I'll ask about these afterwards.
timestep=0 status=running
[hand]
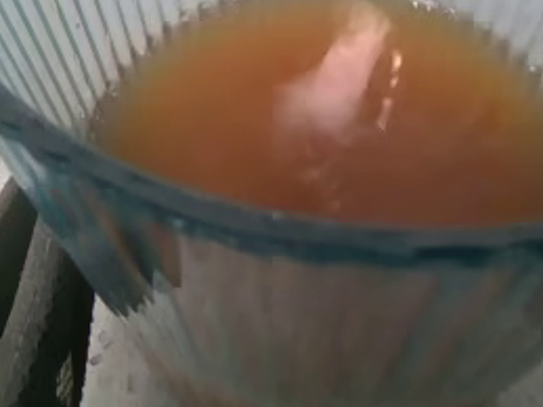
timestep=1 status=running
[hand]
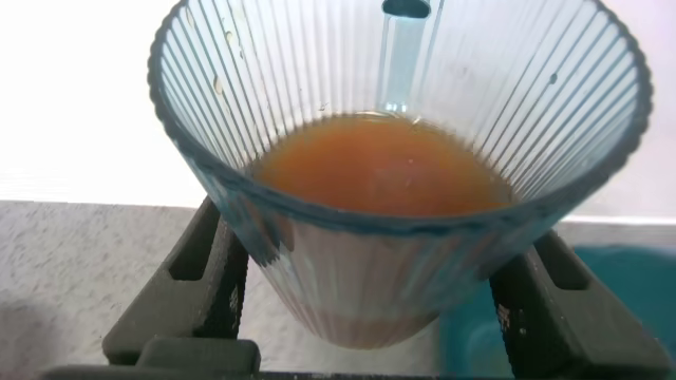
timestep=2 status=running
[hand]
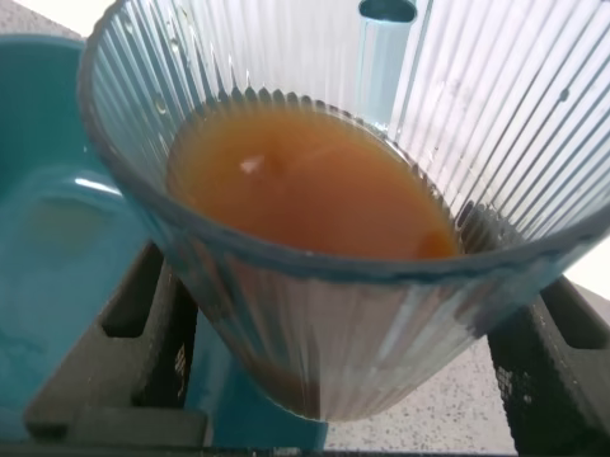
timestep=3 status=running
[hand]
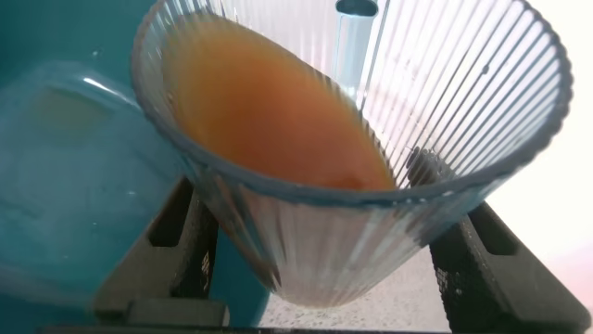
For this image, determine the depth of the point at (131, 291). About 6.7 cm from the camera.
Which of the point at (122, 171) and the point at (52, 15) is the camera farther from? The point at (122, 171) is deeper.
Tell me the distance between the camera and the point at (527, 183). I'd say 45.7 cm.
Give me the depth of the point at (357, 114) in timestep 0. The camera is 12.1 cm from the point at (357, 114) in timestep 0.
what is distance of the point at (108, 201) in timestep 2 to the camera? 25.7 cm or so.
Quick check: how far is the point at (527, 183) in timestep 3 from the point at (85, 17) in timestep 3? Roughly 57.2 cm in a straight line.
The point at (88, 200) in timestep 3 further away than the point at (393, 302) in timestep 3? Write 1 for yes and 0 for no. 0
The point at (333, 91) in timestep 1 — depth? The depth is 13.3 cm.
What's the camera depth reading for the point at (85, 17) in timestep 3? It's about 19.1 cm away.
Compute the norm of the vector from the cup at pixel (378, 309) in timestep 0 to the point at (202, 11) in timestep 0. Approximately 8.8 cm.
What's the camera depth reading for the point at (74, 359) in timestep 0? It's about 9.4 cm away.
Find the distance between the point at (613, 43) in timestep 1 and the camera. Close to 8.0 cm.
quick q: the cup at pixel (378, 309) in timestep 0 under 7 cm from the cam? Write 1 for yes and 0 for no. 1
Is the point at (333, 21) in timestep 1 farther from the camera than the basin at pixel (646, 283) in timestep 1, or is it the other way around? Probably the basin at pixel (646, 283) in timestep 1.
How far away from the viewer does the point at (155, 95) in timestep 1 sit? I'd say 6.6 cm.
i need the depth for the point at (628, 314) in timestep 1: 7.1 cm or so.
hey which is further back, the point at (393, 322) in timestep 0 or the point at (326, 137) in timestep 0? That's the point at (326, 137) in timestep 0.
